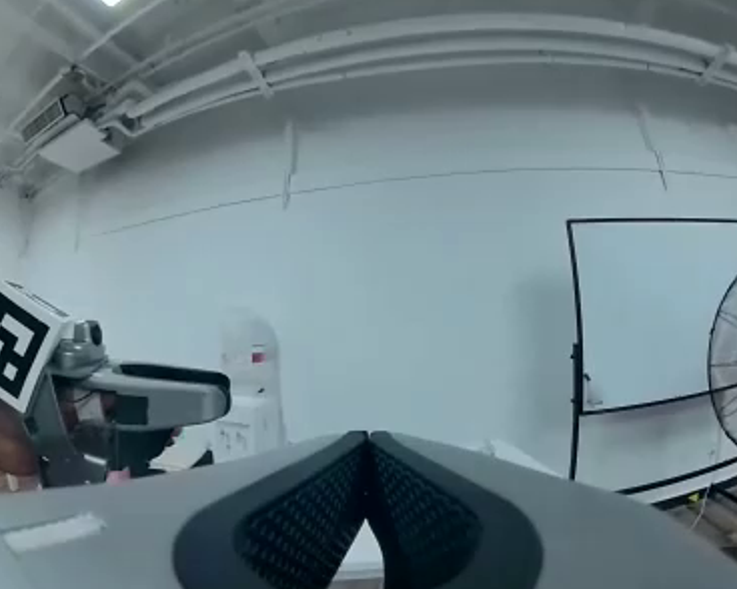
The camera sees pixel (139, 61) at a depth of 1.73 m.
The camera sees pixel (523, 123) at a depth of 1.62 m.
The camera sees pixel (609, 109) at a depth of 1.48 m.
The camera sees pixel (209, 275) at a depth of 2.00 m.
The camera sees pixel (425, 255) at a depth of 1.66 m.
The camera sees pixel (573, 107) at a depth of 1.55 m.
